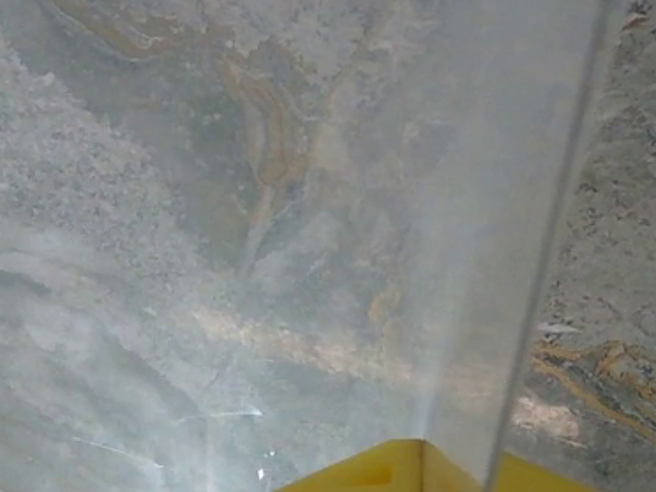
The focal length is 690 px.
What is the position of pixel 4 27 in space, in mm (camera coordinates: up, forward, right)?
(49, 162, -72)

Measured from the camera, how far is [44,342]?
19.1 cm

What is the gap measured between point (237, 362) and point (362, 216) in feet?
0.17

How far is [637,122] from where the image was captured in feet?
0.36

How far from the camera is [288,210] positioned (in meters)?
0.15

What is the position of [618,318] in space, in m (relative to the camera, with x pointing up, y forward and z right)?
(-0.014, 0.124, 0.054)

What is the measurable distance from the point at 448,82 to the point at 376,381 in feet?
0.22

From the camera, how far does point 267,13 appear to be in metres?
0.13

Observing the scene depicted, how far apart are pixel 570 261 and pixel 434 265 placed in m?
0.03

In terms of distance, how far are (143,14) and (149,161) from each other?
3.1 centimetres

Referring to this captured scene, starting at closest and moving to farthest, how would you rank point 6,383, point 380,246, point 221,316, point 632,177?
point 632,177 < point 380,246 < point 221,316 < point 6,383

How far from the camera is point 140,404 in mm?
184

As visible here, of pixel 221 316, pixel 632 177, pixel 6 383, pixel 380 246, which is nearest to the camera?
pixel 632 177

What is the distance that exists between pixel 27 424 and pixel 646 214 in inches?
6.84

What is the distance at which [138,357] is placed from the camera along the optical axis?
0.18m

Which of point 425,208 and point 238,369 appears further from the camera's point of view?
point 238,369

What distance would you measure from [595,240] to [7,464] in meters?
0.18

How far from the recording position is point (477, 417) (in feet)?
0.47

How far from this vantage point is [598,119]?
11.4 cm

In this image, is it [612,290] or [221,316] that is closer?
[612,290]

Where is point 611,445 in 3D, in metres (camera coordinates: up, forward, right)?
(-0.040, 0.133, 0.056)

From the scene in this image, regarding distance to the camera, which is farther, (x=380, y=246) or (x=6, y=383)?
(x=6, y=383)

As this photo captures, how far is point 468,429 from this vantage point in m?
0.14
